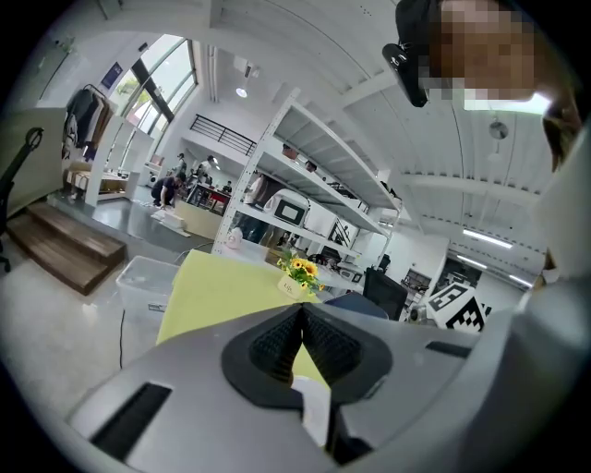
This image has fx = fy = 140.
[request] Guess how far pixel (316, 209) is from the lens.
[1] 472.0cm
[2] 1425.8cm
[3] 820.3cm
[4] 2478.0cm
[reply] 1
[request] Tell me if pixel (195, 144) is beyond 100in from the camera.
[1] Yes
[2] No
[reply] 1
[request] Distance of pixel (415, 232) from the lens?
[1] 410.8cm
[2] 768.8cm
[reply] 1
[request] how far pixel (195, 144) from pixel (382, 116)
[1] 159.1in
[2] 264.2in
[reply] 2
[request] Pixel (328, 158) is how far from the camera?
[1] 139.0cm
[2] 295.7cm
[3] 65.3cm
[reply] 1
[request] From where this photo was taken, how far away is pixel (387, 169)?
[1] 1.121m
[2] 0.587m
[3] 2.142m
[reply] 3
